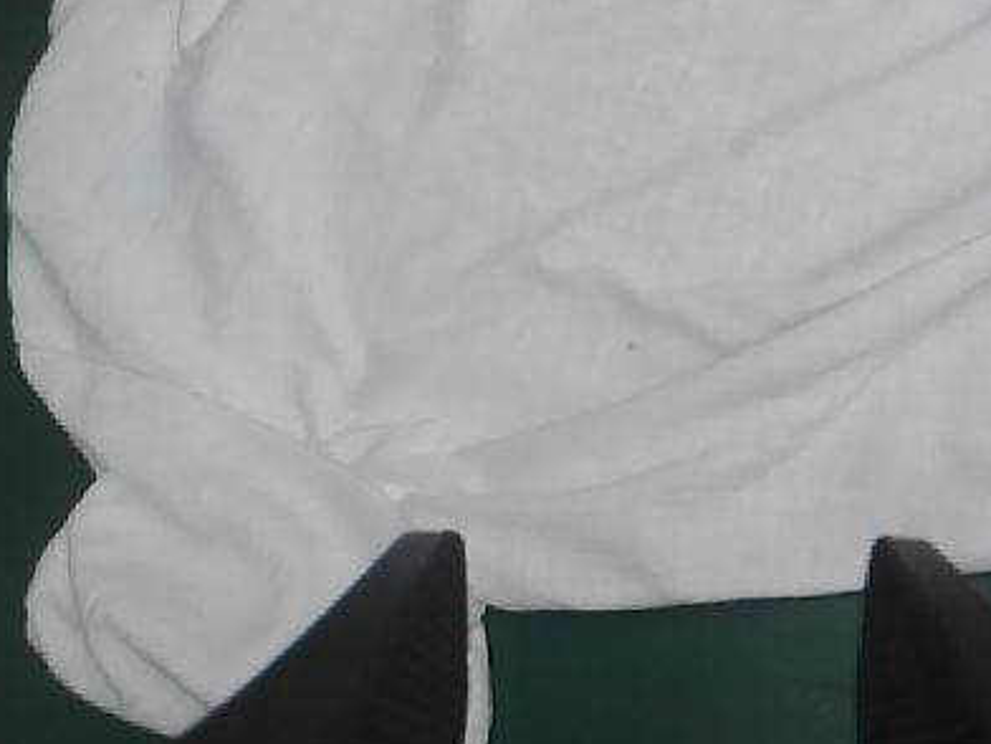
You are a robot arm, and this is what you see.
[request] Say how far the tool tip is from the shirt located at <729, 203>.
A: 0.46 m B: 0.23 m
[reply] B
